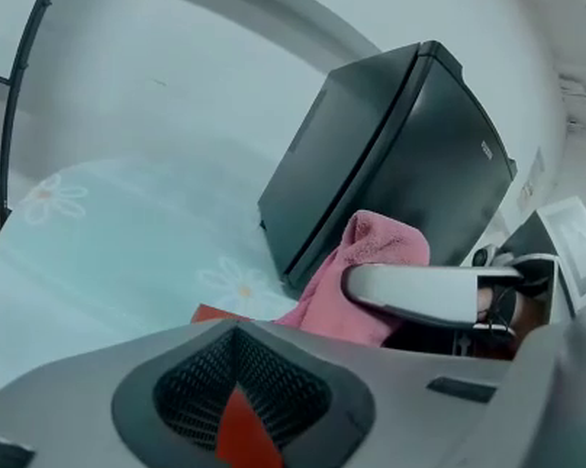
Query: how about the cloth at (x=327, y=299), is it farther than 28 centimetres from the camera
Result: no
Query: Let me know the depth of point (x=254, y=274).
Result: 38.9 centimetres
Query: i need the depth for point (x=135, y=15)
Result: 41.2 centimetres
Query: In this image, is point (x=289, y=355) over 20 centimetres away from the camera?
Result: no
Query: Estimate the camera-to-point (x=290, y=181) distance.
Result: 51.3 centimetres
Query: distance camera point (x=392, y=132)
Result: 29.0 centimetres
